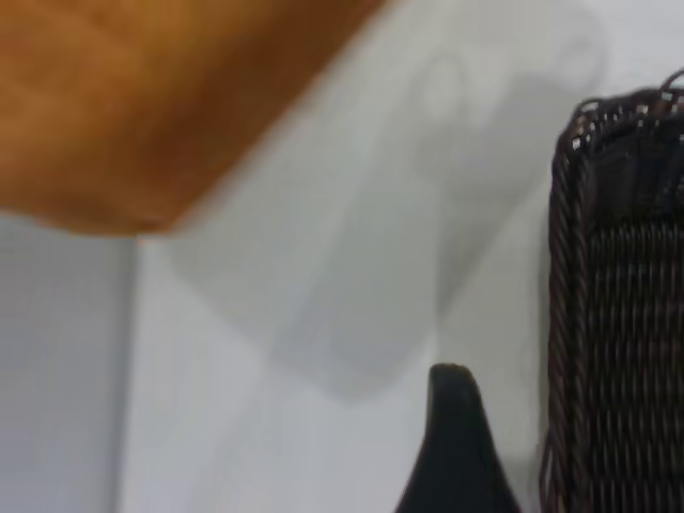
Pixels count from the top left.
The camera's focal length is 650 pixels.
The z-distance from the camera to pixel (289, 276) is 495 mm.
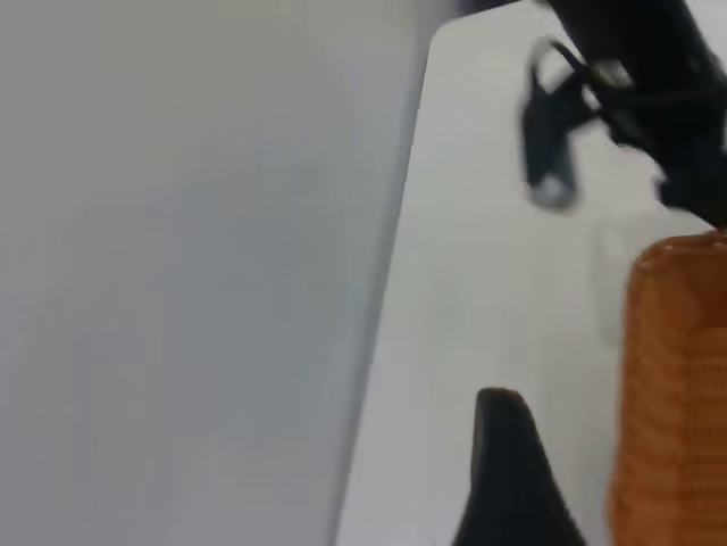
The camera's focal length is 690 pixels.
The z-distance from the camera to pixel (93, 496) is 515 mm.
